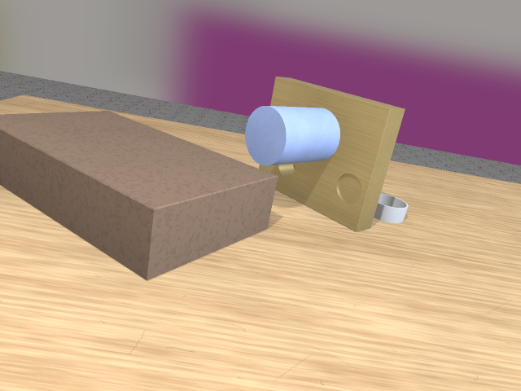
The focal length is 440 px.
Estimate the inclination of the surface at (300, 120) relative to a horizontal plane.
44 degrees
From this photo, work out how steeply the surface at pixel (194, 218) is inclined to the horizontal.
90 degrees
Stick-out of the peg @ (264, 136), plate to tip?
68 mm
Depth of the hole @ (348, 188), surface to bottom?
4 mm
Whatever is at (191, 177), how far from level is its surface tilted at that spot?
0 degrees
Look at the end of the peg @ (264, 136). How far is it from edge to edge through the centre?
48 mm
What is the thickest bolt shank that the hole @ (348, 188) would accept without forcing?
26 mm
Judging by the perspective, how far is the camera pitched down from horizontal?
20 degrees
